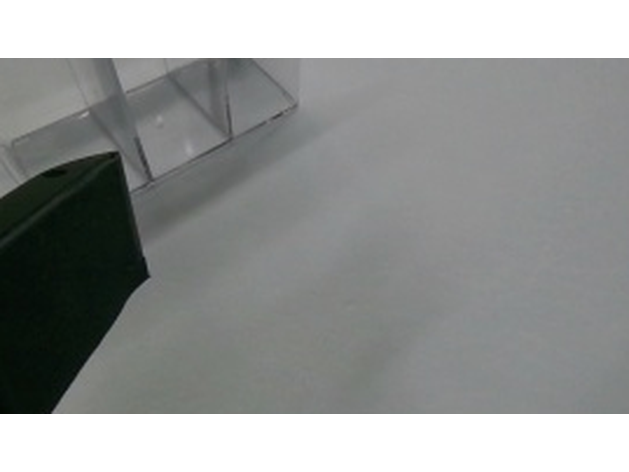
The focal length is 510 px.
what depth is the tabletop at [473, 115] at ~26.0 centimetres
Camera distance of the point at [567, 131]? ~25.6 centimetres
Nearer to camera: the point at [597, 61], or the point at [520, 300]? the point at [520, 300]
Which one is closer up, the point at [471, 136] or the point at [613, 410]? the point at [613, 410]
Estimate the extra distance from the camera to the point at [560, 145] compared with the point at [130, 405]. ~7.1 centimetres
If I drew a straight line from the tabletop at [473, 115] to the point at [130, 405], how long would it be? ~20.7 centimetres
